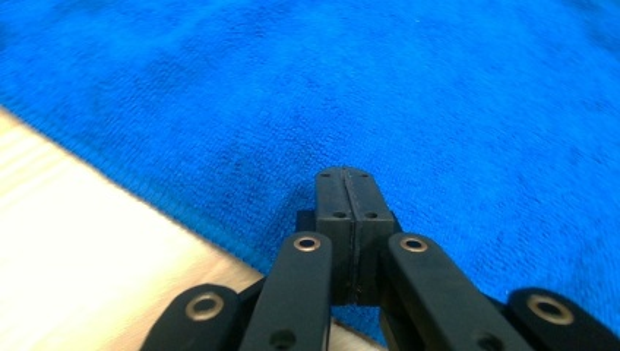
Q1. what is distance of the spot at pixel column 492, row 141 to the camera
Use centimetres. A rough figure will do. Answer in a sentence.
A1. The spot at pixel column 492, row 141 is at a depth of 19 centimetres.

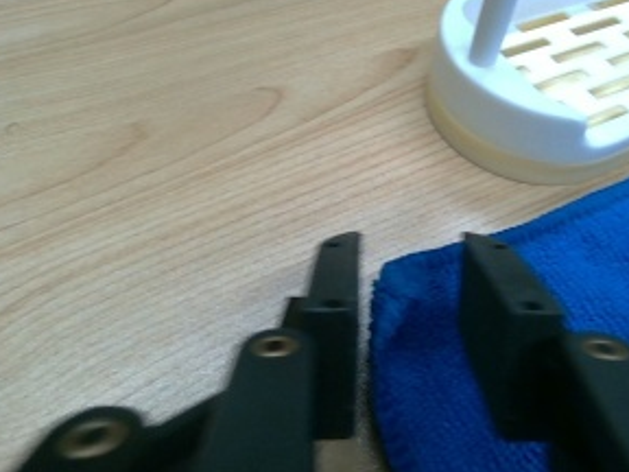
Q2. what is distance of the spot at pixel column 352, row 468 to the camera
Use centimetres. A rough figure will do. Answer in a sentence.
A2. The spot at pixel column 352, row 468 is at a depth of 8 centimetres.

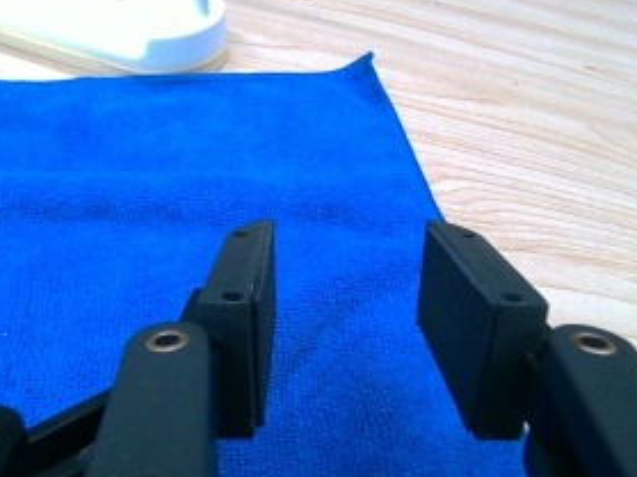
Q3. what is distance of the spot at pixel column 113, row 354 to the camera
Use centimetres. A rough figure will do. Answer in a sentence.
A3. The spot at pixel column 113, row 354 is at a depth of 15 centimetres.

